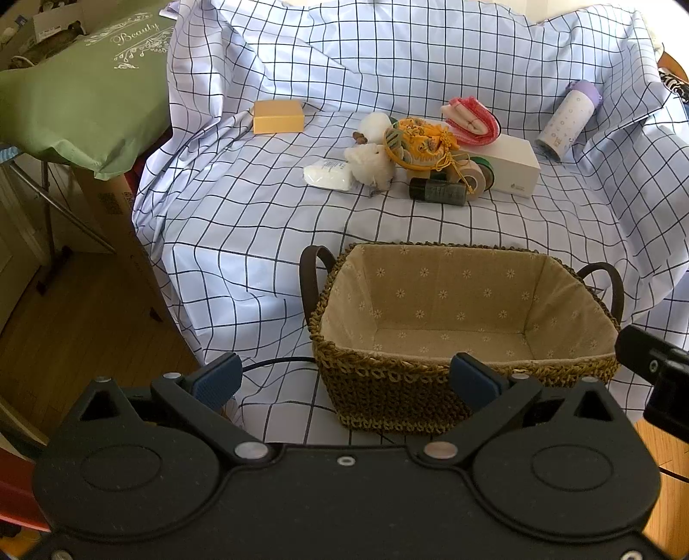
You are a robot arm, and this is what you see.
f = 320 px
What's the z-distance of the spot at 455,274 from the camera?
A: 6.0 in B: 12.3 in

B

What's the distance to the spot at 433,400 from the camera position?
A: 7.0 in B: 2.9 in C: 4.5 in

A

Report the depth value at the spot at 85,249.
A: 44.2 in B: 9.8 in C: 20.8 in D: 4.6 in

A

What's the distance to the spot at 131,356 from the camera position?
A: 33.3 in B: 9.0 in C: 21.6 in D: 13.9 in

A

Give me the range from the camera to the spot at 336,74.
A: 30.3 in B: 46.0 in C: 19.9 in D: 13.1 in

C

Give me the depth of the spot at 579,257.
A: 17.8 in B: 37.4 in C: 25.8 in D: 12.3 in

D

